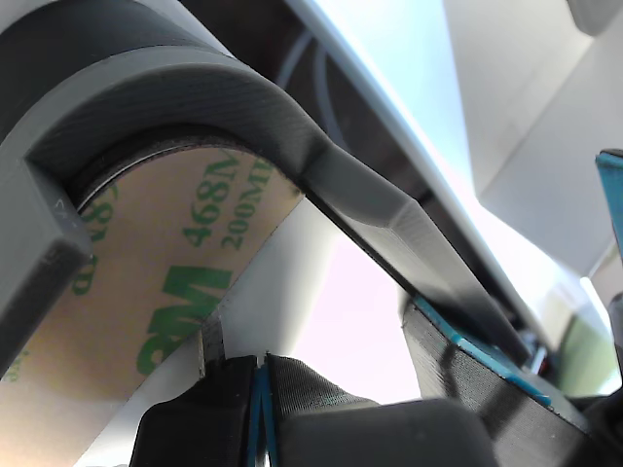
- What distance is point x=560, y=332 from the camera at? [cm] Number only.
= 47.6
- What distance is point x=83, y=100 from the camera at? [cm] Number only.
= 8.7
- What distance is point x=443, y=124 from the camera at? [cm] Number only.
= 28.4
